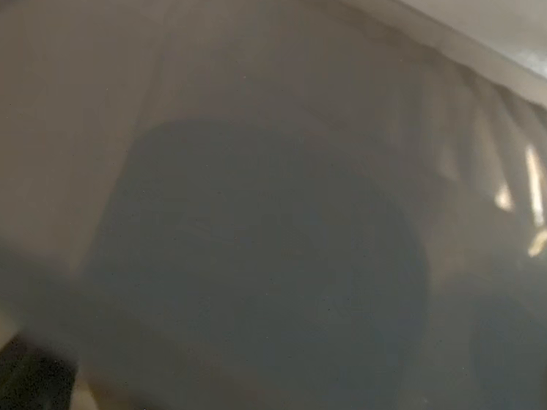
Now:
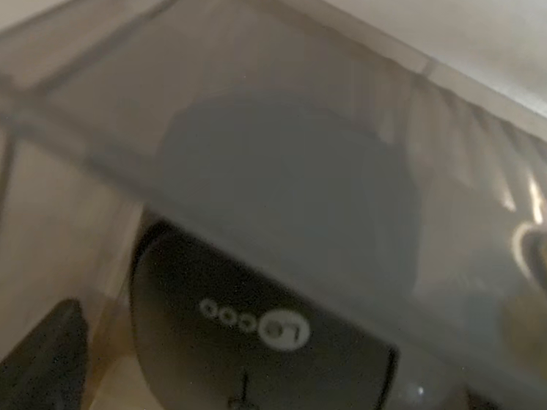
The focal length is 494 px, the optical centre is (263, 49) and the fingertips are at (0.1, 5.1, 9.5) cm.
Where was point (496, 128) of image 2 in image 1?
[528, 114]
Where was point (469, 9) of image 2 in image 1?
out of view
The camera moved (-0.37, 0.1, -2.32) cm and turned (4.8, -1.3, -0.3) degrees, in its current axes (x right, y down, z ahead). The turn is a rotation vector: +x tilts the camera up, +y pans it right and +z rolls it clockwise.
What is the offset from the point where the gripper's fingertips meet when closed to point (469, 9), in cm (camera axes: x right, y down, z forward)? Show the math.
In image 1: out of view, so can't triangulate
Depth by eye ~ 10.6 cm
Right of the camera = (x - centre x) * depth / focal length = (469 - 263) * 10.6 / 494 = 4.4 cm
Down from the camera = (y - centre y) * depth / focal length = (9 - 49) * 10.6 / 494 = -0.9 cm
Offset = (right, down, depth) - fingertips = (4.4, -0.9, 10.6) - (0.1, 5.1, 9.5) = (4.3, -6.0, 1.1) cm
Would the fingertips close on that exact spot? no
